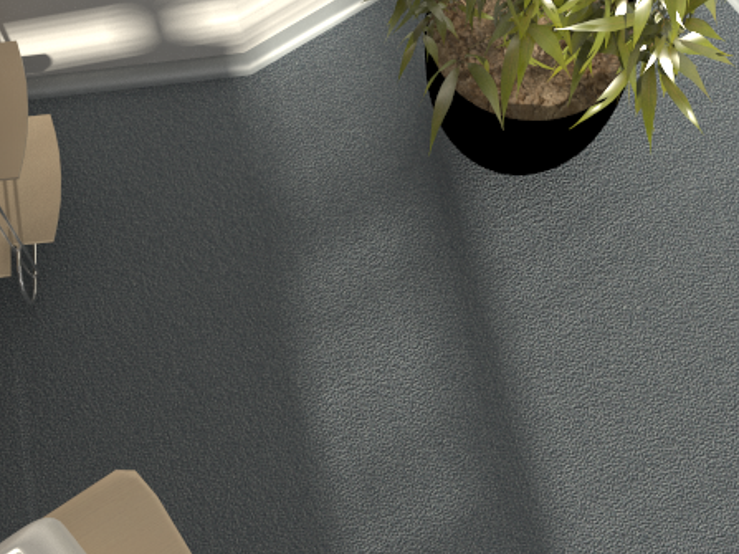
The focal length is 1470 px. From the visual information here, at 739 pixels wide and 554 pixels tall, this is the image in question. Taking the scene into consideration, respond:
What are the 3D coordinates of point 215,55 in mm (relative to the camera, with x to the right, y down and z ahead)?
(-275, -396, 2608)

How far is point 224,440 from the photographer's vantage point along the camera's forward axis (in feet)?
7.84

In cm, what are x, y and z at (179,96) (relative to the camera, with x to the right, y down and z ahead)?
(-34, -32, 261)

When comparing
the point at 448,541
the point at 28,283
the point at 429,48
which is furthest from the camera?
the point at 28,283

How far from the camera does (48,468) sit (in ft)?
7.78

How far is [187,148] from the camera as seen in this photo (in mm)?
2577

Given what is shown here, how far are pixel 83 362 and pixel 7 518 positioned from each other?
287 mm

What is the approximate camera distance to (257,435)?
2.39 metres

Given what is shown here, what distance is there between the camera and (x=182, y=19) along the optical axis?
8.14 ft

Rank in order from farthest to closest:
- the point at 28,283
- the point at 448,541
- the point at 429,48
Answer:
the point at 28,283 > the point at 448,541 > the point at 429,48

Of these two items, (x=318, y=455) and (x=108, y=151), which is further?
(x=108, y=151)

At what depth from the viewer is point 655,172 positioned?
255 centimetres

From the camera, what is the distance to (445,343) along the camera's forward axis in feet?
8.02

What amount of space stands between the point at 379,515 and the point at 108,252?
649mm

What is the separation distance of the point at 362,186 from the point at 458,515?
23.3 inches

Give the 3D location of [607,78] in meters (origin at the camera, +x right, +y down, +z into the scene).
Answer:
(0.36, -0.30, 2.28)

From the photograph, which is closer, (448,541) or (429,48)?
(429,48)

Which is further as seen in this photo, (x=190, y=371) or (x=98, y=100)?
(x=98, y=100)

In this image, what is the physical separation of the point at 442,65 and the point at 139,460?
0.80 m

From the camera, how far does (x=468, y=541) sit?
233 cm

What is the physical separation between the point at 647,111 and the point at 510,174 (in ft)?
1.52

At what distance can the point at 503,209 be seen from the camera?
253 cm

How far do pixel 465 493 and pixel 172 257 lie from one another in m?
0.64
